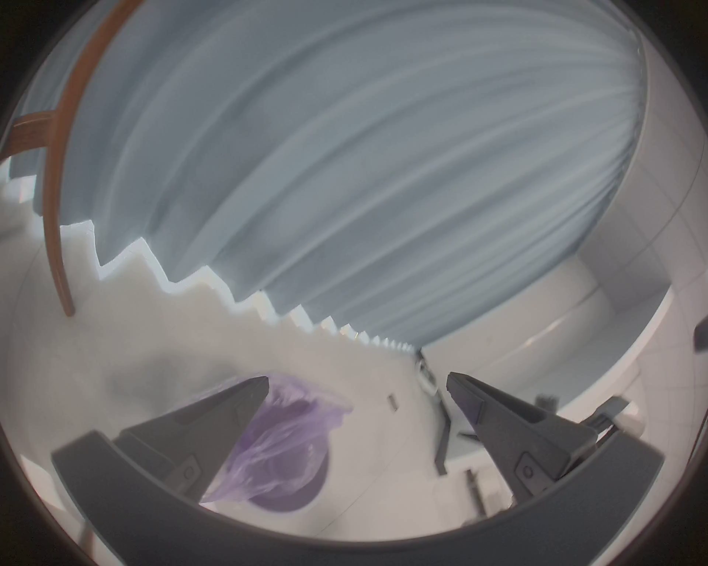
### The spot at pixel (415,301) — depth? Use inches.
Somewhere near 41.2 in.

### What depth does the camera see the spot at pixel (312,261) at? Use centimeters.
That's 57.6 cm.

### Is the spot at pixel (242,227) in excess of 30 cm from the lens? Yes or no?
yes

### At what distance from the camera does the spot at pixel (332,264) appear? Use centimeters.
It's roughly 57.0 cm from the lens.

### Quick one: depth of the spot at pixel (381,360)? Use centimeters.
I'd say 133.2 cm.

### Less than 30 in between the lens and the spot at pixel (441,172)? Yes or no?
yes

